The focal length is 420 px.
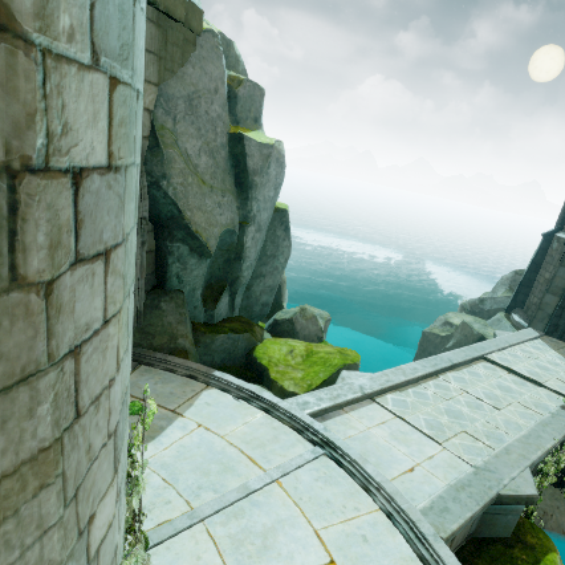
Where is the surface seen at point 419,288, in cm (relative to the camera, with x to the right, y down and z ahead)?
(2597, 148, 7895)

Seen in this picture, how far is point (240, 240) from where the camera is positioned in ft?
39.4

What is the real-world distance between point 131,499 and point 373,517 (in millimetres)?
4096

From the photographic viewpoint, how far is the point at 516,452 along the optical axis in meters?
8.40

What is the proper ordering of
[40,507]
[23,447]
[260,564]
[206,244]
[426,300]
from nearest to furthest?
[23,447] → [40,507] → [260,564] → [206,244] → [426,300]

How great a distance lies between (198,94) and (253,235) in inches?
147

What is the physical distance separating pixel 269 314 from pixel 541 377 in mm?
10180

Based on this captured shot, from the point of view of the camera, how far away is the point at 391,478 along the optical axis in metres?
7.37

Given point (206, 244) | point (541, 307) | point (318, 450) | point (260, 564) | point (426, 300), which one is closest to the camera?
point (260, 564)

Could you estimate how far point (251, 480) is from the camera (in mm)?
6617

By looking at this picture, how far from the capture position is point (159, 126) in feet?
30.7

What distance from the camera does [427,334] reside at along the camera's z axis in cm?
2160

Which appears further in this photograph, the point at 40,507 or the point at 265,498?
the point at 265,498

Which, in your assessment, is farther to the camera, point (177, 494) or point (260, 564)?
point (177, 494)

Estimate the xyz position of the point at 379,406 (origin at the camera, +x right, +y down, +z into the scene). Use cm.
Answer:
(236, 302, 982)

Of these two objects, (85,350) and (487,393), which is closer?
(85,350)

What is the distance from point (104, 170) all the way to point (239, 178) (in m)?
9.89

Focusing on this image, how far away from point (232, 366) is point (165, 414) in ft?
12.4

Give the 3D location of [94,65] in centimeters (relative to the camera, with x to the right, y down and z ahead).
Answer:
(-72, -82, 181)

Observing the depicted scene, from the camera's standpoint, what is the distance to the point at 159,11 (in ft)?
28.8

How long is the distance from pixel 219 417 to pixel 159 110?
635 cm

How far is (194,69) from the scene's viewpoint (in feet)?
33.1

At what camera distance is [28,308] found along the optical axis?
62.2 inches
